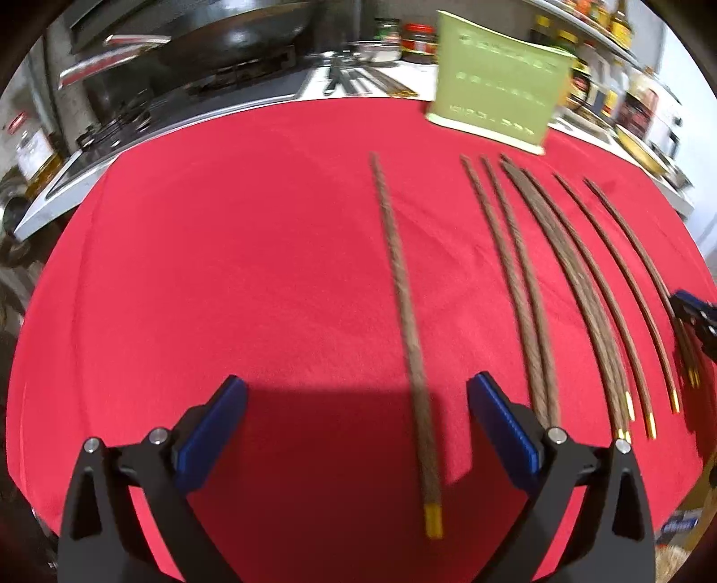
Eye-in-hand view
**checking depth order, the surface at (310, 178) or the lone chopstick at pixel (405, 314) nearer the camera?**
That's the lone chopstick at pixel (405, 314).

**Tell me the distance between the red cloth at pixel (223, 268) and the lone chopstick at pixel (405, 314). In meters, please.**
Straight line: 0.108 meters.

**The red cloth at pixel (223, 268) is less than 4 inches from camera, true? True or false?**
false

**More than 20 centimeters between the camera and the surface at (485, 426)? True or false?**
false

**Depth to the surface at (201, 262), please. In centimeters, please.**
Around 15.5 centimeters.

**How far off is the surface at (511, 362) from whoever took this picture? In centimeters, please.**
Roughly 12.1 centimeters.

